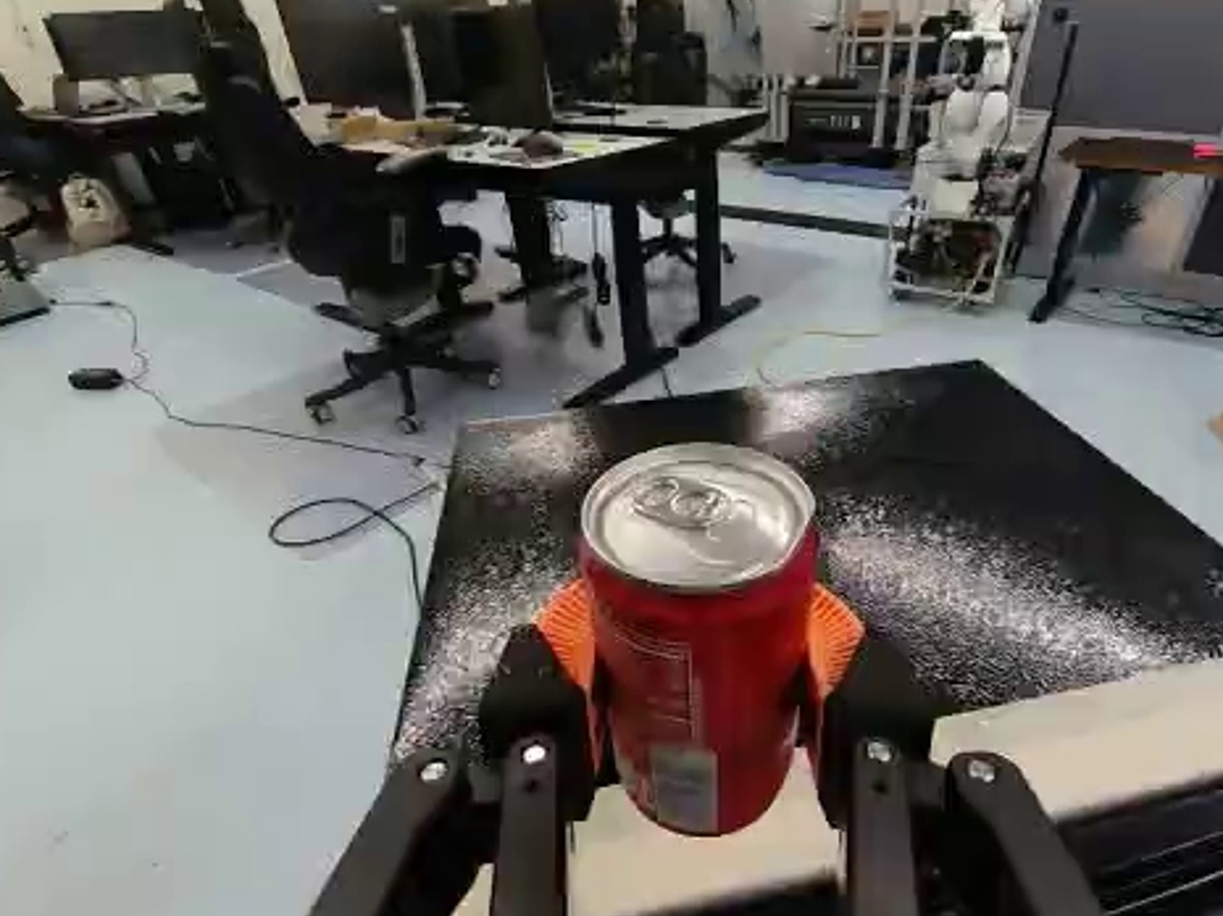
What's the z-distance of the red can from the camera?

5.7 inches

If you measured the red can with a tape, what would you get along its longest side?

4.3 inches

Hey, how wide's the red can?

2.0 inches

